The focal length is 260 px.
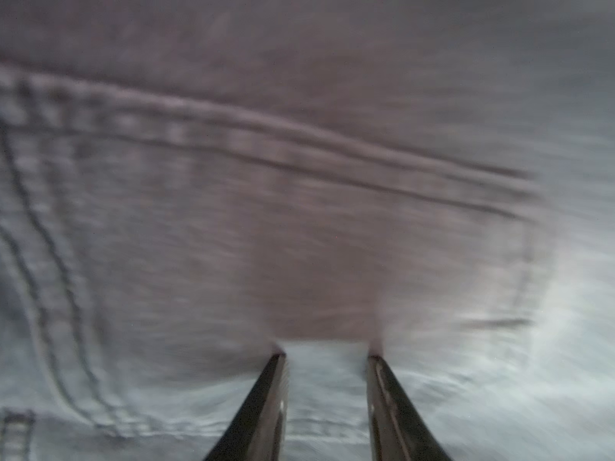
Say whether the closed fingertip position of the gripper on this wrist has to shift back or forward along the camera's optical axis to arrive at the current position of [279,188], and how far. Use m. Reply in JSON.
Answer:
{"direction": "back", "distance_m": 0.018}

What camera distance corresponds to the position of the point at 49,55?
0.215ft

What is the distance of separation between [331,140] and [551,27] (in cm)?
5.7

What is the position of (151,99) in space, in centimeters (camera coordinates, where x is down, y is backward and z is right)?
(-3.2, -6.9, -4.0)

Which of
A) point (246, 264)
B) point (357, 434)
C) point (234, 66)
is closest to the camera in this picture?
point (234, 66)

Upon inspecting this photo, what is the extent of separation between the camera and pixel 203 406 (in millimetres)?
119

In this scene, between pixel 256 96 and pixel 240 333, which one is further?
pixel 240 333

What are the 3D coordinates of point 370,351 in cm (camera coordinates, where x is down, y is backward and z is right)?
(4.5, -10.1, 2.5)

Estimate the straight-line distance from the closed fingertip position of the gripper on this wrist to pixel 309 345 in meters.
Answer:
0.011

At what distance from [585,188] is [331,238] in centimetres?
7.7

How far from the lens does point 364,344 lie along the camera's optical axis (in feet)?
0.326

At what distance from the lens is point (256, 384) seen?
8.0 centimetres

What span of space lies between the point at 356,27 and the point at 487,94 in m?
0.038

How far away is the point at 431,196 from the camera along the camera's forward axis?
0.247ft

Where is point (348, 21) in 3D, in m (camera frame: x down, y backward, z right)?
(-0.047, -0.061, 0.010)

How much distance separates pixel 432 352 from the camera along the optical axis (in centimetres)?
9.9

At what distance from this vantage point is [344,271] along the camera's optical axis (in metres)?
0.087

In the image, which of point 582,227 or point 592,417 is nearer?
point 582,227

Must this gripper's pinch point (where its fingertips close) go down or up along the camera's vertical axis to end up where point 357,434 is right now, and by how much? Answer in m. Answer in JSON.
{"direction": "down", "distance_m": 0.043}

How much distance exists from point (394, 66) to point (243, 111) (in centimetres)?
4.1

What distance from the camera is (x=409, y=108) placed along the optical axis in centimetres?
6.7

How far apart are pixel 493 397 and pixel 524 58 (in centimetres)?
12.0

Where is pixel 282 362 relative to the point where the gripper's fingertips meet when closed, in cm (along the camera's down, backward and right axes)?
(-0.4, 0.1, -1.6)

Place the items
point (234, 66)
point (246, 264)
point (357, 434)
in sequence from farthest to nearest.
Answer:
point (357, 434)
point (246, 264)
point (234, 66)

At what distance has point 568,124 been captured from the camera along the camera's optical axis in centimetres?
6.4

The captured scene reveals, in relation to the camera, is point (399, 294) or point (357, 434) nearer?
point (399, 294)

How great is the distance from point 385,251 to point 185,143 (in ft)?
0.218
